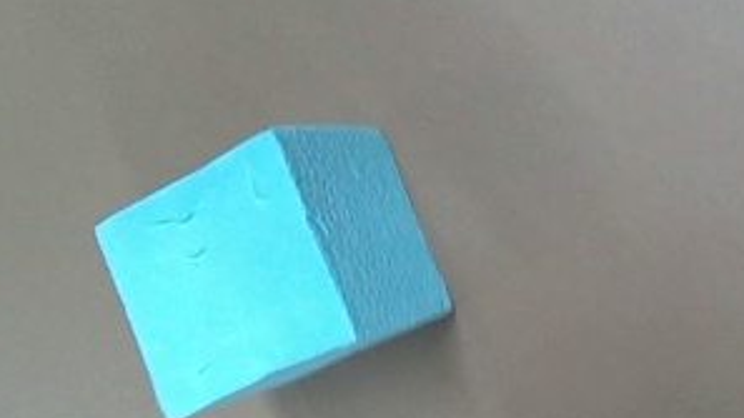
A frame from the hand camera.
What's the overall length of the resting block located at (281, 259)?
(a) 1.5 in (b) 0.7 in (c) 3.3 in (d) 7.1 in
(c) 3.3 in
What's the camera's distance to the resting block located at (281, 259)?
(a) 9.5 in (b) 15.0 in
(a) 9.5 in
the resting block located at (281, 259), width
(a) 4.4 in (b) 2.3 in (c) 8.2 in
(b) 2.3 in
